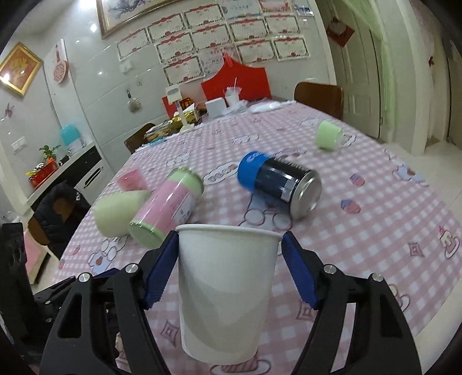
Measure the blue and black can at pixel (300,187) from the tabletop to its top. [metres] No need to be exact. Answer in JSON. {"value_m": 0.07}
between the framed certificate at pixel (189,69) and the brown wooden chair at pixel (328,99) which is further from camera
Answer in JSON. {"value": "framed certificate"}
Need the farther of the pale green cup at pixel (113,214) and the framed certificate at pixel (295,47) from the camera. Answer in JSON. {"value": "framed certificate"}
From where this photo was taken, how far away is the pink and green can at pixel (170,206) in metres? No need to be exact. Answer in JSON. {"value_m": 0.24}
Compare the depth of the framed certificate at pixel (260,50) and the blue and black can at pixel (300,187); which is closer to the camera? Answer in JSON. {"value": "blue and black can"}
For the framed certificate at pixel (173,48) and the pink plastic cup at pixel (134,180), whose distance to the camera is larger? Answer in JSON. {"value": "framed certificate"}
